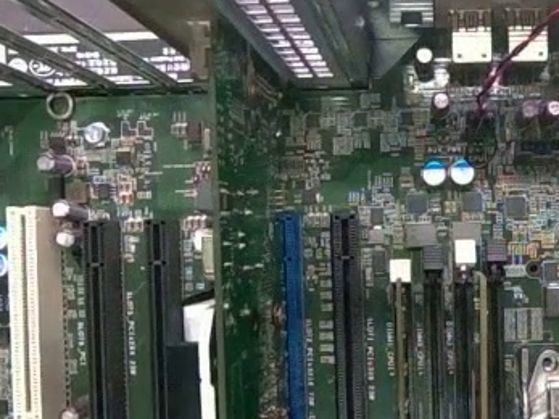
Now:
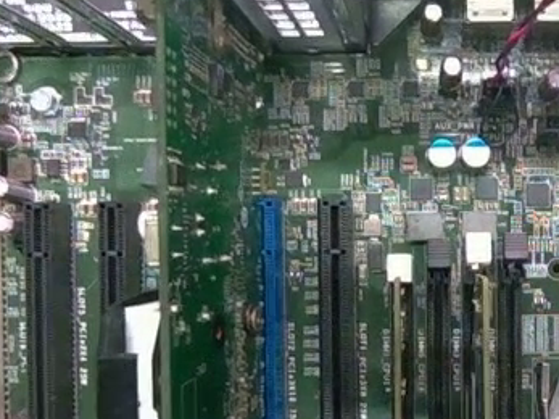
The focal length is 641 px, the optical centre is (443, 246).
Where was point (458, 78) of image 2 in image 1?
[446, 109]
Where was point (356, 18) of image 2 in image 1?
[360, 60]
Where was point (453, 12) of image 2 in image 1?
[441, 52]
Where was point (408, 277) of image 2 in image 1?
[407, 278]
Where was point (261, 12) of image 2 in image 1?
[282, 61]
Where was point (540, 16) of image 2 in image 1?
[514, 58]
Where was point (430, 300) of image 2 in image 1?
[427, 297]
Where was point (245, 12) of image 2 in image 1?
[270, 63]
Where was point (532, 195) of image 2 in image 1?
[511, 207]
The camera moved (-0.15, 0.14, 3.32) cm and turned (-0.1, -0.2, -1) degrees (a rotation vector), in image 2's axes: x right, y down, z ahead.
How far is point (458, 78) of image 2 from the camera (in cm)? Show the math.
In image 1: (446, 109)
Lens distortion: small
With the camera's turn undone = (446, 109) rotated by (0.1, 0.2, 1) degrees = (451, 108)
Parallax in y = 108 - 78 = 30 px
Pixels from centre = 108 - 246 = -138 px
Depth = (focal length · move down - pixels from centre · move ahead) / parallax = (641 · 0.14 - (-138) · 3.32) / 30 = (89.74 - (-458.16)) / 30 = 547.9 / 30 = 18.3 cm
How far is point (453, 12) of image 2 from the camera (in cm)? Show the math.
In image 1: (441, 52)
Lens distortion: small
With the camera's turn undone = (441, 52) rotated by (0.1, 0.2, 1) degrees = (447, 51)
Parallax in y = 51 - 12 = 39 px
Pixels from centre = 51 - 246 = -195 px
Depth = (focal length · move down - pixels from centre · move ahead) / parallax = (641 · 0.14 - (-195) · 3.32) / 39 = (89.74 - (-647.4)) / 39 = 737.14 / 39 = 18.9 cm
